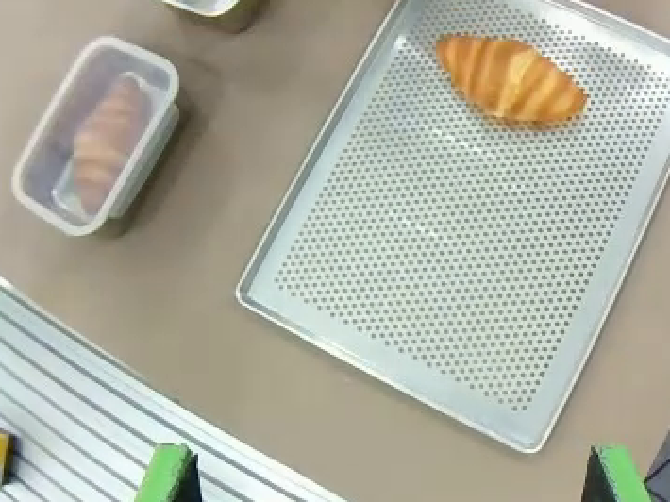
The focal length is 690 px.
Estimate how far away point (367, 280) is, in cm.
61.3
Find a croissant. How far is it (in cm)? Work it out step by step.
Pixel: (501, 74)
Opposite edges: (449, 75), (577, 85)
Size in pixels = sqrt((577 - 449)**2 + (85 - 75)**2) = 128 px
Actual size ~ 11.7 cm
Depth = focal length * actual size / size in pixels = 690 * 11.7 / 128 = 63.1 cm
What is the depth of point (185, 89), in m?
0.677
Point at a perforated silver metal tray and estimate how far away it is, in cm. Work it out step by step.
Pixel: (448, 248)
Opposite edges: (332, 114), (629, 263)
Size in pixels = sqrt((629 - 332)**2 + (263 - 114)**2) = 332 px
Actual size ~ 30.8 cm
Depth = focal length * actual size / size in pixels = 690 * 30.8 / 332 = 64.0 cm
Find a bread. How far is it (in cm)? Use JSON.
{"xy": [108, 134], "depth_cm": 64.6}
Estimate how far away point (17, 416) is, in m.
0.792
